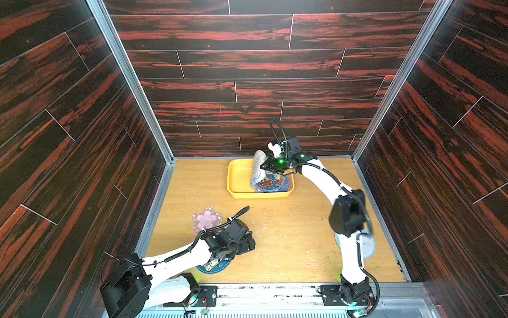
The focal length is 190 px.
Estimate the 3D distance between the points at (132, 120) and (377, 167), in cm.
125.0
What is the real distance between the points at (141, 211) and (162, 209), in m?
0.092
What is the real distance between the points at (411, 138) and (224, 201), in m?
0.887
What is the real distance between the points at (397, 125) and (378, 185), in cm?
31.5
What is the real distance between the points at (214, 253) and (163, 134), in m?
0.826
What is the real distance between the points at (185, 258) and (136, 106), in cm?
80.2
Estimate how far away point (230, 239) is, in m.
0.633
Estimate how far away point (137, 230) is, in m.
0.929
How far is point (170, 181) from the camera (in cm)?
112.4
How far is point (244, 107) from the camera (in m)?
0.968
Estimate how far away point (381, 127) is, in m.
1.014
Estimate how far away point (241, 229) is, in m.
0.649
